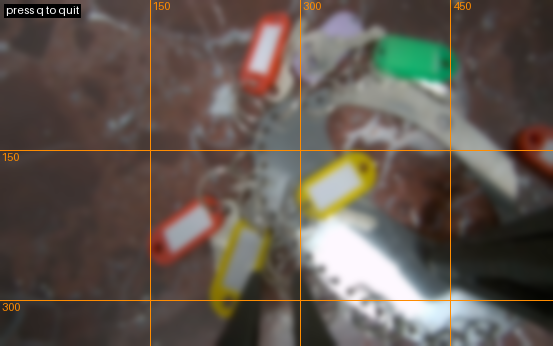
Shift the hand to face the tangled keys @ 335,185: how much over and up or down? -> Right: 0.034 meters, up: 0.033 meters.
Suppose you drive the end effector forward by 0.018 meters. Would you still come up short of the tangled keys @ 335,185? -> Yes.
